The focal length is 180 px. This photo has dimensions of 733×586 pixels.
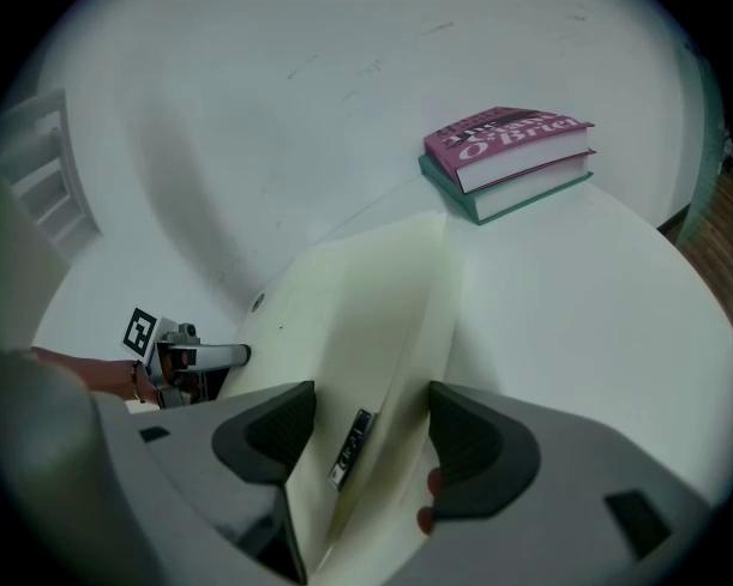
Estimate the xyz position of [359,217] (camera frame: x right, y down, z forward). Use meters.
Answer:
(-0.016, -0.166, 0.380)

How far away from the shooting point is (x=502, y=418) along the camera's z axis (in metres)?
0.04

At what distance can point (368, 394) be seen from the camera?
8.0 cm

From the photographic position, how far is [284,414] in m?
0.06

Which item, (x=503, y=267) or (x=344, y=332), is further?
(x=503, y=267)

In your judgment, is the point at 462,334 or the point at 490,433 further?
the point at 462,334

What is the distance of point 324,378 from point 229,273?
0.64 meters

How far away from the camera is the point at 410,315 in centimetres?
8.9

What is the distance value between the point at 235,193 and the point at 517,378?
0.56 m

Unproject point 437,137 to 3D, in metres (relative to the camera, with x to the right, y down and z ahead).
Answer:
(0.116, -0.255, 0.230)

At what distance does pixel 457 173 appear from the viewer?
0.13m

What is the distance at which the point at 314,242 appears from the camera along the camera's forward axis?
0.46 metres

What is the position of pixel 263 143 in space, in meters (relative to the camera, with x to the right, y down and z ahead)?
(-0.210, -0.305, 0.274)

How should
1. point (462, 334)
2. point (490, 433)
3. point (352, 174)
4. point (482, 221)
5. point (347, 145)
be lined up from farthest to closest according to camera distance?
1. point (352, 174)
2. point (347, 145)
3. point (482, 221)
4. point (462, 334)
5. point (490, 433)

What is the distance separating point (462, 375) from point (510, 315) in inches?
2.16

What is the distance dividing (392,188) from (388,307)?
1.151 feet

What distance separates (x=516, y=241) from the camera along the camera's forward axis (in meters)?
0.13

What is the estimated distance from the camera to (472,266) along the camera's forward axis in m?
0.15

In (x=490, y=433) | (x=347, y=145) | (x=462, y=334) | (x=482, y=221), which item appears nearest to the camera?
(x=490, y=433)

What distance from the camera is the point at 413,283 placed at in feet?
0.32

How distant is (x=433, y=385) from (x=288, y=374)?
96 mm

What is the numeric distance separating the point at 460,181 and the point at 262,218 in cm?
44.6

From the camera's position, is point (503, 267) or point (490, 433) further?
point (503, 267)
